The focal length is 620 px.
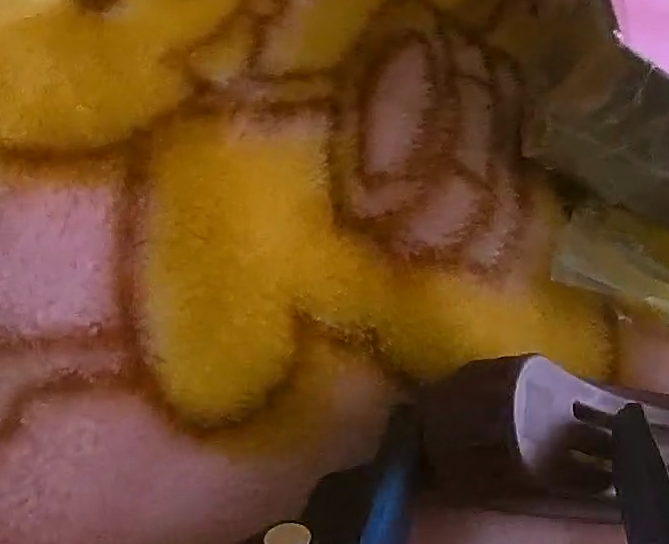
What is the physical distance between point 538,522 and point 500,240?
0.208ft

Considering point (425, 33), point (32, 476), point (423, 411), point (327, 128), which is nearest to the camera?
point (32, 476)

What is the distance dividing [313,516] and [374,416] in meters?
0.030

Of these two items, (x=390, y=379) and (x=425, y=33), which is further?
(x=425, y=33)

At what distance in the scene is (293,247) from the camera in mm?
120

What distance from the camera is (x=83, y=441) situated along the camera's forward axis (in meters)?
0.094

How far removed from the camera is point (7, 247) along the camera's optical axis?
0.100 meters

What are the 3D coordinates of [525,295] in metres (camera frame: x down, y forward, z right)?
(0.005, 0.134, 0.043)

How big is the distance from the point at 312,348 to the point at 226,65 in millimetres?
65

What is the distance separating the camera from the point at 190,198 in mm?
116

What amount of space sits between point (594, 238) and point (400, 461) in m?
0.080

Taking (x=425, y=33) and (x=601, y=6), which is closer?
(x=601, y=6)

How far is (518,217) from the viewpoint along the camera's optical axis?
0.142m

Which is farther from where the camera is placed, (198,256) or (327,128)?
(327,128)

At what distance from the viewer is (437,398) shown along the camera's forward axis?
110mm

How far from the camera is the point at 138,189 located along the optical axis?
11.3 centimetres

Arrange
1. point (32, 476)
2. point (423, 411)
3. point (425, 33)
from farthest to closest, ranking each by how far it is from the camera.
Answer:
point (425, 33)
point (423, 411)
point (32, 476)

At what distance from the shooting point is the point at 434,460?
0.346 ft

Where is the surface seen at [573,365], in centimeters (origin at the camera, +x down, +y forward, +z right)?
(2.1, 13.0, 5.3)

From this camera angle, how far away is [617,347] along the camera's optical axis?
136mm

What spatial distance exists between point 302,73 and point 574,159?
0.068 m

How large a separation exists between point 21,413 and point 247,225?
2.16 inches

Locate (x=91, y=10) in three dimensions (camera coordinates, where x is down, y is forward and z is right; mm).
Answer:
(-58, 127, -60)
